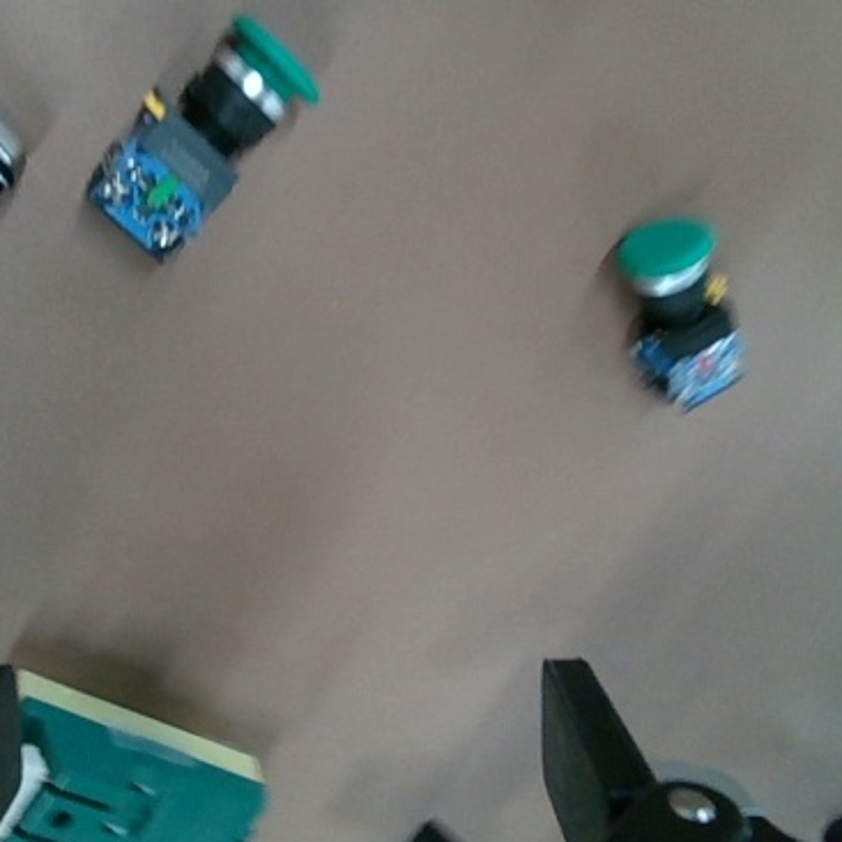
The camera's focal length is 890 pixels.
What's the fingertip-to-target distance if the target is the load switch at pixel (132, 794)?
about 233mm

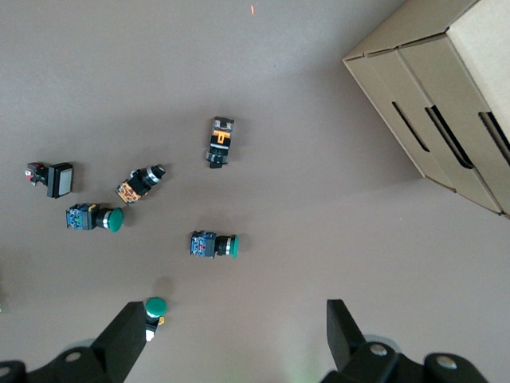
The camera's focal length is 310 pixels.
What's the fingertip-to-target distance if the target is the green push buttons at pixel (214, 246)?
about 362mm

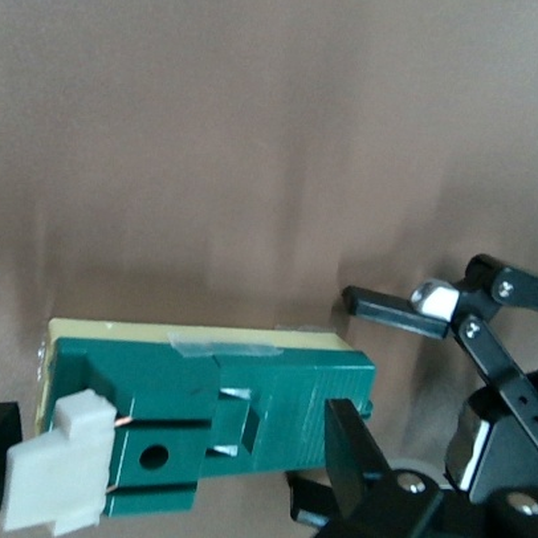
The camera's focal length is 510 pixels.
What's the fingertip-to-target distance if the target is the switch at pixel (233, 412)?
about 22mm

